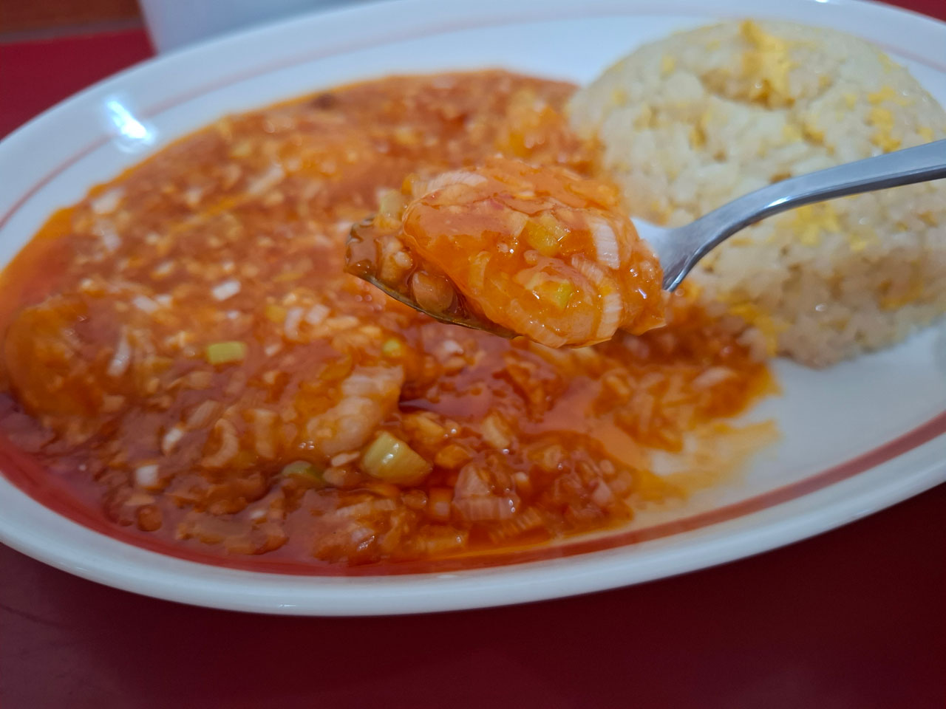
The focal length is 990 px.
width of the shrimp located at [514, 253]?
29mm

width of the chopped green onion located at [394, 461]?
8mm

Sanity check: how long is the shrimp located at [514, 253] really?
55mm

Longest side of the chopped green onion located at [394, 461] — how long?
12mm

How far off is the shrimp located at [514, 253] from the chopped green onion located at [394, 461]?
45mm

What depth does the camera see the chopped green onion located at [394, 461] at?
183mm

